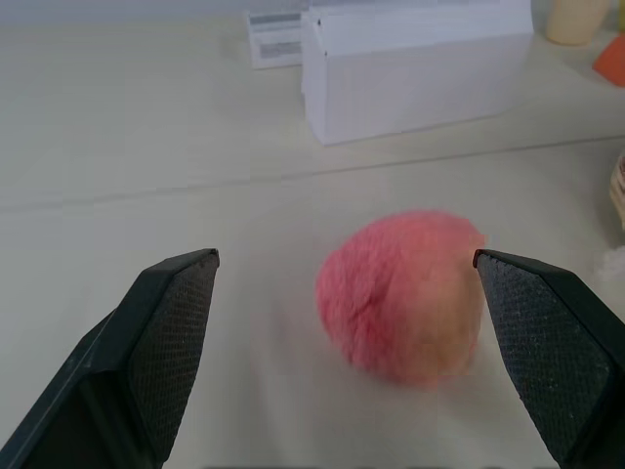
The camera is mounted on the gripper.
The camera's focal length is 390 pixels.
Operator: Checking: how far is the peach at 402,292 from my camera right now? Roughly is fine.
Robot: Close to 13 cm.
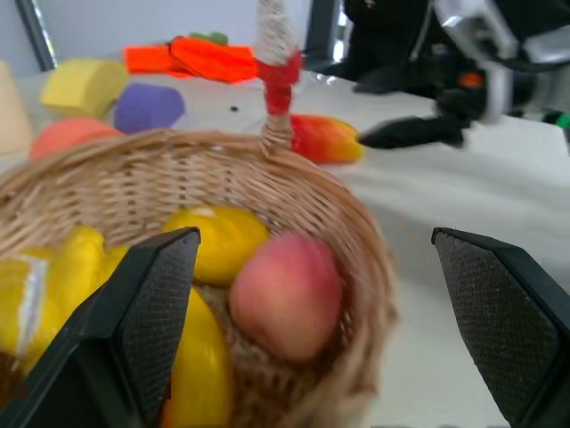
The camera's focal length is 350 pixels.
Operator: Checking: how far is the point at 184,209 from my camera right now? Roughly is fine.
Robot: Close to 25 cm.
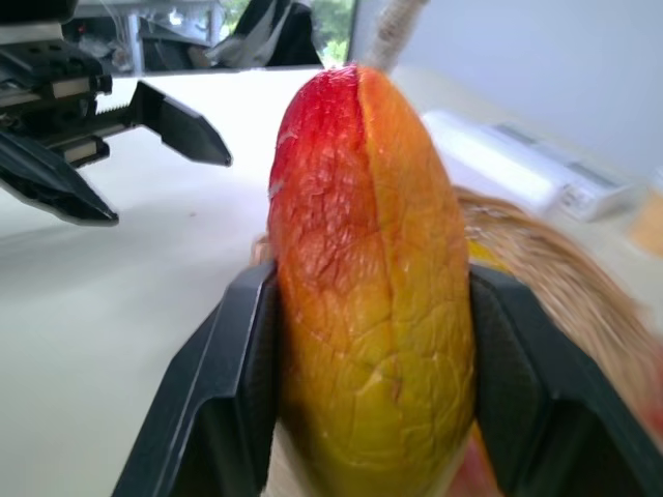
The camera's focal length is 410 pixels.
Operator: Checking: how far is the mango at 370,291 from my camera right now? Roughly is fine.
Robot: Close to 7 cm.
